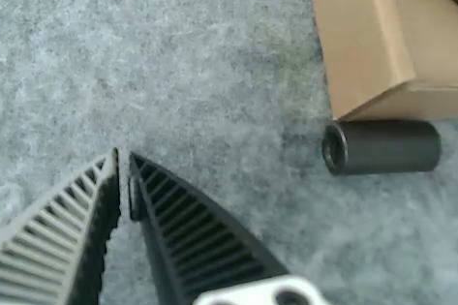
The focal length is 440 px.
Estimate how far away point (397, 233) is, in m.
0.140
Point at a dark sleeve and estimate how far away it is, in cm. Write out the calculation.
Pixel: (381, 147)
Edges: (380, 120), (382, 172)
Apparent size = sqrt((382 - 380)^2 + (172 - 120)^2) = 52 px
Physical size: about 1.6 cm
Distance = focal length * physical size / apparent size = 440 * 1.6 / 52 = 13.5 cm
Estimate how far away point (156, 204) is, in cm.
10.8
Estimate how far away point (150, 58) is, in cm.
15.2
